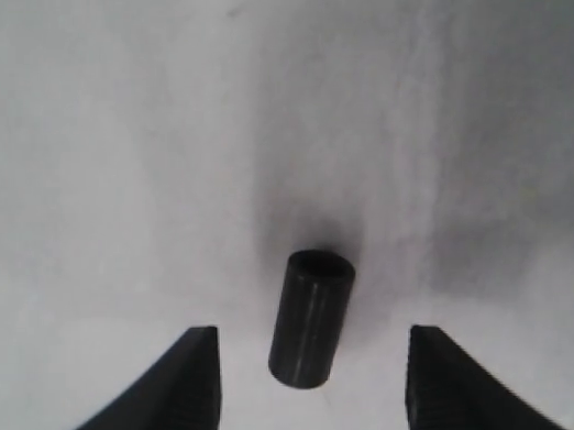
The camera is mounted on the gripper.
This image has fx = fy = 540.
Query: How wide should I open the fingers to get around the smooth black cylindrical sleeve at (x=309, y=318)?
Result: 17 millimetres.
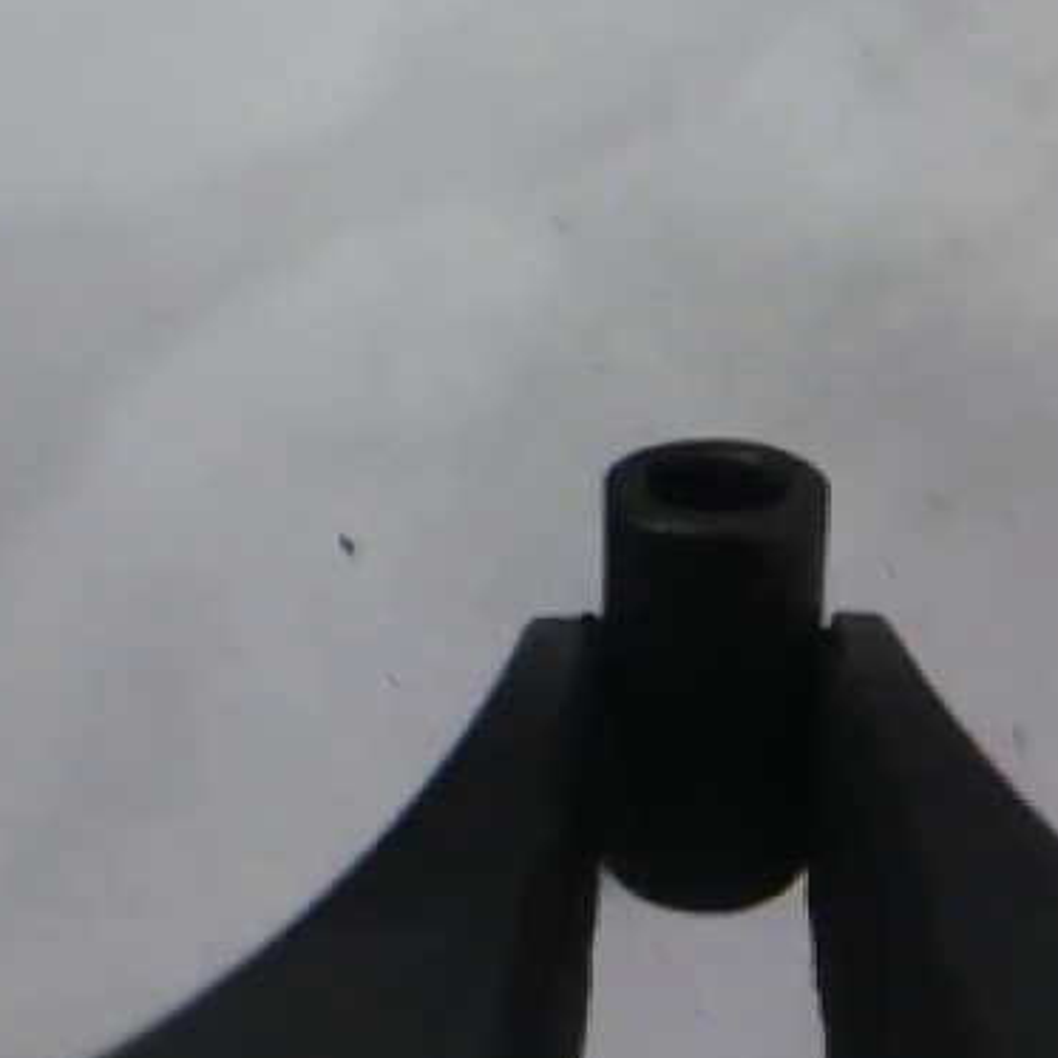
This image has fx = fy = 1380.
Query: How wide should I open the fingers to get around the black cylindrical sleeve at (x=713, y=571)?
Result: 17 millimetres.
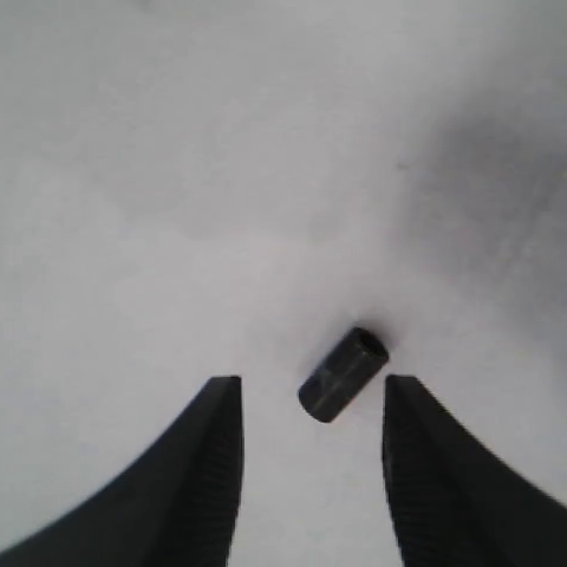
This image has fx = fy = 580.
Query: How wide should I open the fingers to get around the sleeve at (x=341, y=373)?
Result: 18 millimetres.
